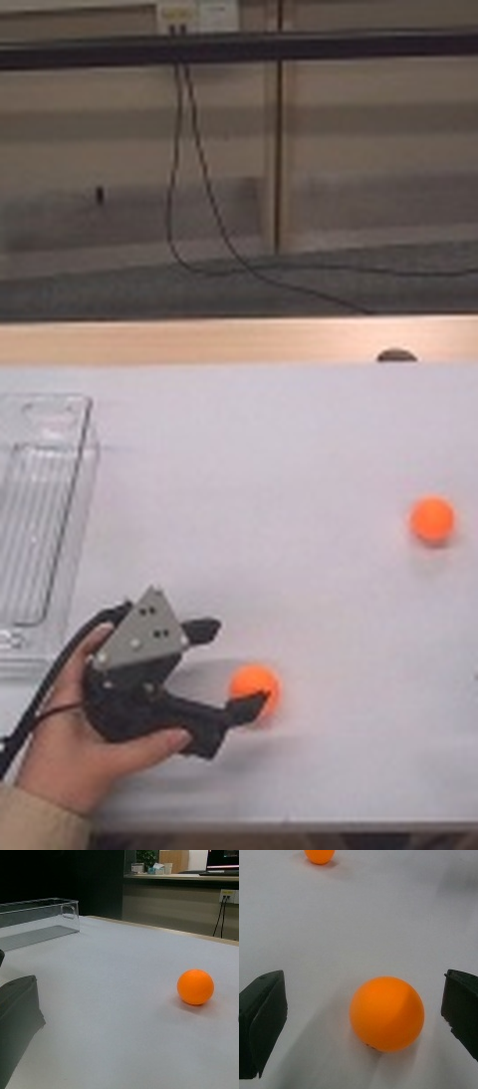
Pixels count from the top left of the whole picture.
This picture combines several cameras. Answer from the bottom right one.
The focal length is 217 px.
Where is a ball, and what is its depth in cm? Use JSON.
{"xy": [387, 1014], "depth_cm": 10.5}
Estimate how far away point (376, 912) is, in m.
0.222
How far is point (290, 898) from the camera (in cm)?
22.1
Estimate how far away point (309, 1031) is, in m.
0.130
